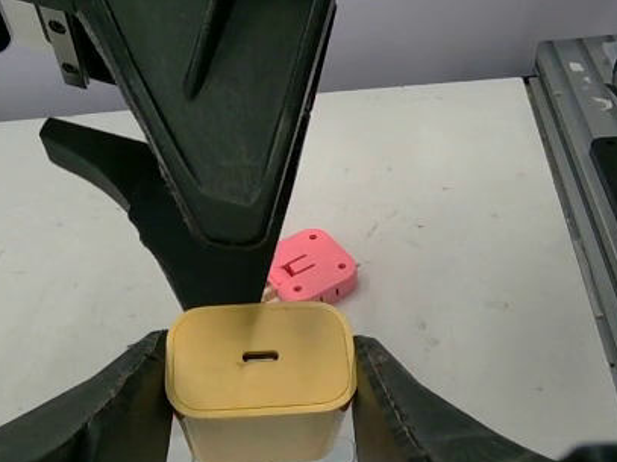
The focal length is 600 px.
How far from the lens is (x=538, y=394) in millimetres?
337

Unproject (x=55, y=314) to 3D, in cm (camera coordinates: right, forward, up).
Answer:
(-19.3, 44.1, -6.3)

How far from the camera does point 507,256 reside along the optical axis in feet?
1.40

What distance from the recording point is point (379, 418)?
0.10 meters

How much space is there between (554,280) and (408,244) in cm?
10.4

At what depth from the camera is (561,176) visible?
0.49 metres

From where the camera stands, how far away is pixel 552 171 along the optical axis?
0.50 metres

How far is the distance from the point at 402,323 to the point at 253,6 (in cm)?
28.9

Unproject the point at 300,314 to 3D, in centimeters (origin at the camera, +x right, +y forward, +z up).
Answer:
(-0.2, 13.8, -1.9)

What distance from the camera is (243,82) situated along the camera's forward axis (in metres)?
0.13

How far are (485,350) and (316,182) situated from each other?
22.3 cm

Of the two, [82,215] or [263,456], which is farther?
[82,215]

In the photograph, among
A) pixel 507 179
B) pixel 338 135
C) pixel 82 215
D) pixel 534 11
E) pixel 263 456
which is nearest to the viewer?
pixel 263 456

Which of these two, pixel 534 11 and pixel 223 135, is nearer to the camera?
pixel 223 135

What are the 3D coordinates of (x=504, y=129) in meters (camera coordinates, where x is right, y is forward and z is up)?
(0.175, 0.550, 0.090)

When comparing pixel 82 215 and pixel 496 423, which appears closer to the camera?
pixel 496 423

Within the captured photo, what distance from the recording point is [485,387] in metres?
0.34

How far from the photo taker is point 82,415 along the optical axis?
8.8cm

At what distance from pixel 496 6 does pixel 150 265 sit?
17.41 inches

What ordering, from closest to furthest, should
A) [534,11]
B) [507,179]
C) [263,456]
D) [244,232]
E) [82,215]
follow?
[244,232] → [263,456] → [507,179] → [82,215] → [534,11]

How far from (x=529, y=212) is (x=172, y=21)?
0.38m

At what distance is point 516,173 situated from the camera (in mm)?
499

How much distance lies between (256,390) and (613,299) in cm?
33.0
